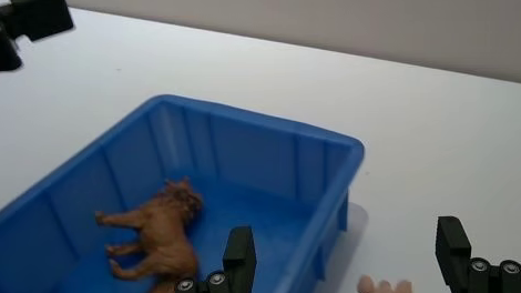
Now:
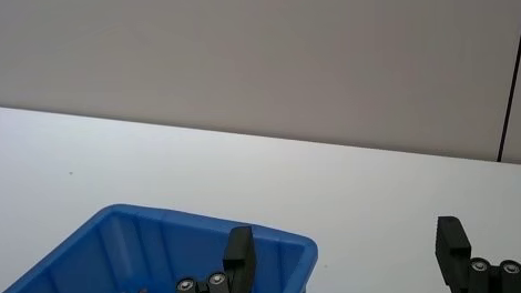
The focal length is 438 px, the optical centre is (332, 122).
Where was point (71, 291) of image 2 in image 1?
[124, 170]
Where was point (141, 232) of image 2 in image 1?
[188, 122]
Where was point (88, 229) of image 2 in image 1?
[139, 114]
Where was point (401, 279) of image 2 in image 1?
[442, 192]
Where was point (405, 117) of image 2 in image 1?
[458, 34]
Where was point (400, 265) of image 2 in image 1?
[442, 179]
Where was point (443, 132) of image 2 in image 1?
[498, 54]
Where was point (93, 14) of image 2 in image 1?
out of view
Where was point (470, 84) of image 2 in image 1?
out of view
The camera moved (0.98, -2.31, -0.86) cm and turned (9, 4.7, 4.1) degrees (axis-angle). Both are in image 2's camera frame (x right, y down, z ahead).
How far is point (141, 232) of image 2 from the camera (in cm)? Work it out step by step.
Match in image 1: (188, 122)
Lens distortion: small
Without the rotation = (188, 122) rotated by (-9, -4.7, -4.1) degrees = (147, 205)
Shift in y = 205 - 232 = -27 px
Pixels from centre = 205 - 122 = 83 px
Depth = (focal length * move down - pixels from centre * move ahead) / shift = (438 * (-2.31) - 83 * (-0.86)) / (-27) = (-1011.78 - (-71.38)) / (-27) = -940.4 / (-27) = 34.8 cm
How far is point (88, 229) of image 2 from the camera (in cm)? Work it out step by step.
Match in image 1: (139, 114)
Lens distortion: small
Without the rotation = (139, 114) rotated by (-9, -4.7, -4.1) degrees = (94, 200)
Shift in y = 200 - 229 = -29 px
Pixels from centre = 200 - 122 = 78 px
Depth = (focal length * move down - pixels from centre * move ahead) / shift = (438 * (-2.31) - 78 * (-0.86)) / (-29) = (-1011.78 - (-67.08)) / (-29) = -944.7 / (-29) = 32.6 cm
